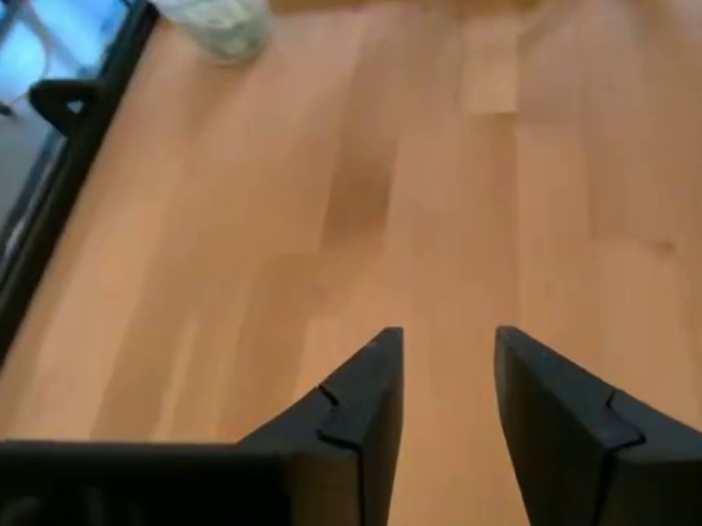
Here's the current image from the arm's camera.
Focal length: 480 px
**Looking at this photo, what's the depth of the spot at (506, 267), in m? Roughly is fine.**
Approximately 0.31 m.

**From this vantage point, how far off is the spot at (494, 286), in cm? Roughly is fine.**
Approximately 31 cm.

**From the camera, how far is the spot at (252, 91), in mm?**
Approximately 455 mm.

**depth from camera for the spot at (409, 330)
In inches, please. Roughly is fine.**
Approximately 12 in.

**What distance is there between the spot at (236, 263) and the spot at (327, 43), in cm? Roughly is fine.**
Approximately 23 cm.

